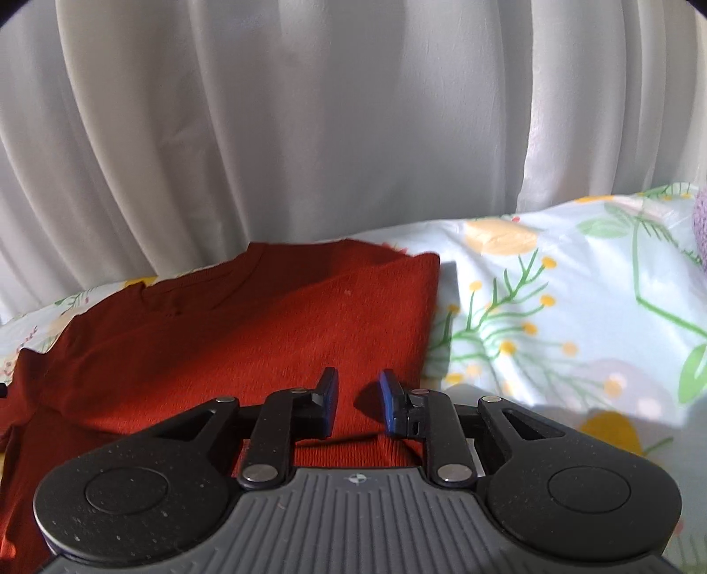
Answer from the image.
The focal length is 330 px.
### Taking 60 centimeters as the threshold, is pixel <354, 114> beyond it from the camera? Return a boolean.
false

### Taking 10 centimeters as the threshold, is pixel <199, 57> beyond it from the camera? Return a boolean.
true

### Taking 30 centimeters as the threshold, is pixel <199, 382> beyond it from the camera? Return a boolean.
false

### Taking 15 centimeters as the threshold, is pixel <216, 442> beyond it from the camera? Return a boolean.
false

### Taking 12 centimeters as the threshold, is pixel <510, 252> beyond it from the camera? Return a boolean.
true

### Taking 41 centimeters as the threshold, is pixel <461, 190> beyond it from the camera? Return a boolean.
false

